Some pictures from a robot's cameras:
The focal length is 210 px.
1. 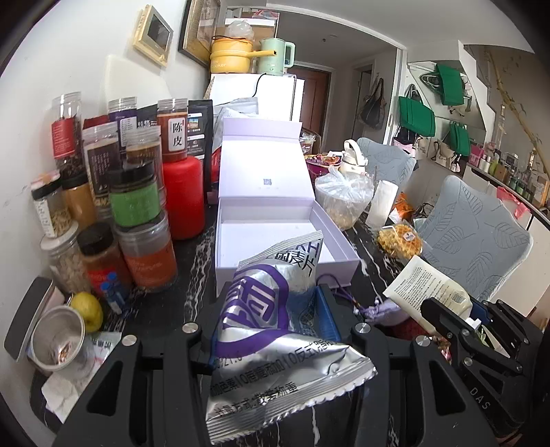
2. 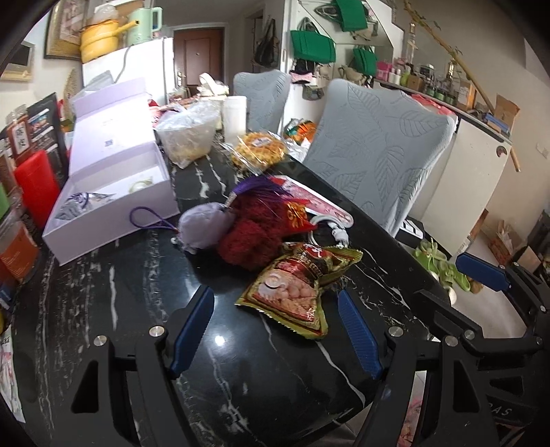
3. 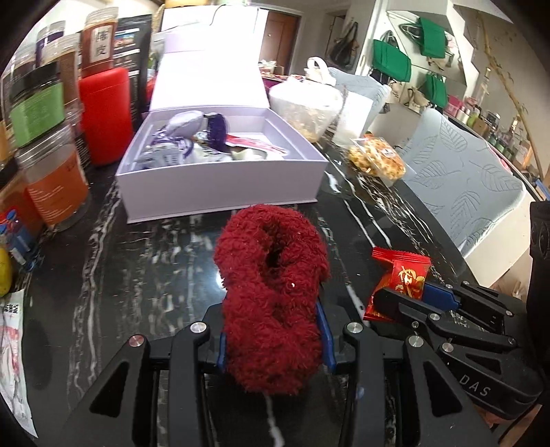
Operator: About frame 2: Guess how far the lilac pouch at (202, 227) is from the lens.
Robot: Approximately 18.7cm.
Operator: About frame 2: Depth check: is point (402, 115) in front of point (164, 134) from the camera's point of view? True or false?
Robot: False.
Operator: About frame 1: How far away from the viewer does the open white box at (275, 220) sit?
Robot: Approximately 49.5cm.
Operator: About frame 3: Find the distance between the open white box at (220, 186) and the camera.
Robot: Approximately 19.9cm.
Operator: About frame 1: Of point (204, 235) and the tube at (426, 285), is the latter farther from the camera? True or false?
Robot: False.
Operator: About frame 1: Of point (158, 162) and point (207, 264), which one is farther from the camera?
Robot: Point (207, 264).
